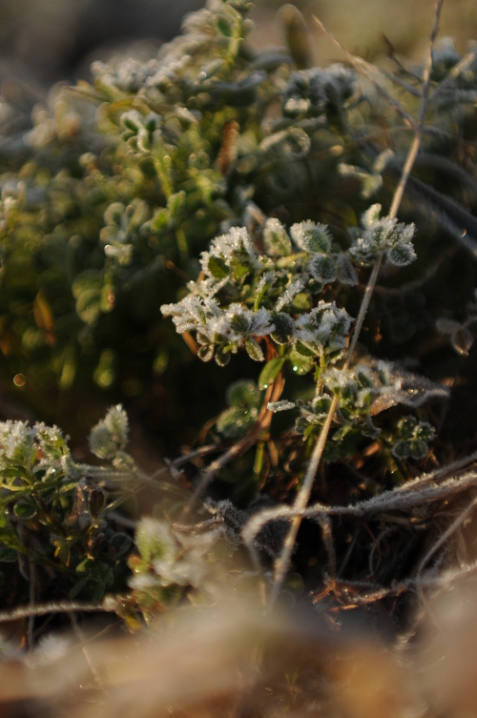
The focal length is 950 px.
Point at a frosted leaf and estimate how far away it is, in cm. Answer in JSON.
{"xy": [383, 239], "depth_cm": 25.1}
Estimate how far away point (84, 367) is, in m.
0.32
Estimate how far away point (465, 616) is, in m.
0.23
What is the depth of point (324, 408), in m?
0.25
